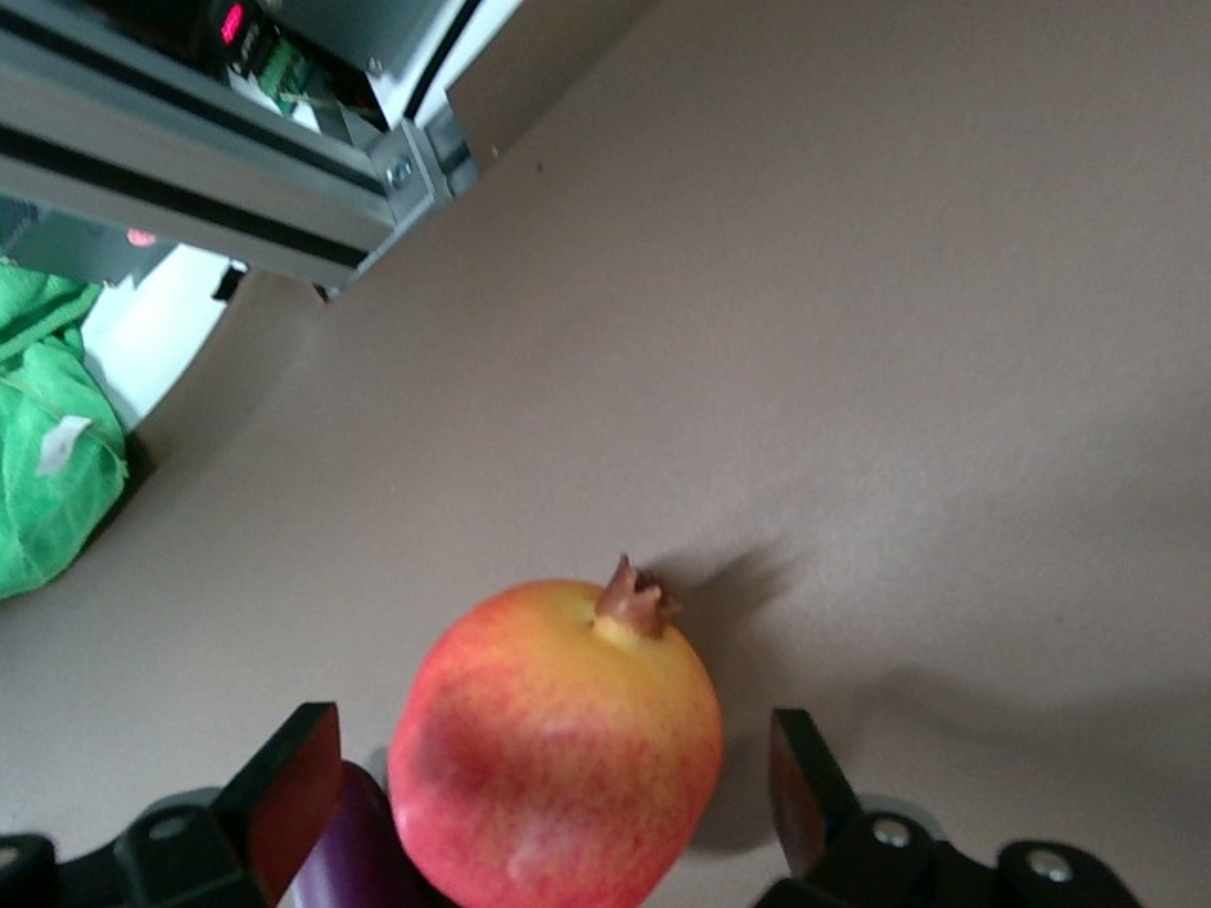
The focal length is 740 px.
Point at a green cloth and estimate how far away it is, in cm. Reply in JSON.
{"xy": [52, 511], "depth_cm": 43.2}
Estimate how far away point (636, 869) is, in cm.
14.5
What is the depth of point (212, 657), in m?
0.338
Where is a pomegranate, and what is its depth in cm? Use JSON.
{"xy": [557, 746], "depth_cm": 14.1}
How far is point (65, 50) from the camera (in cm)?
18.7
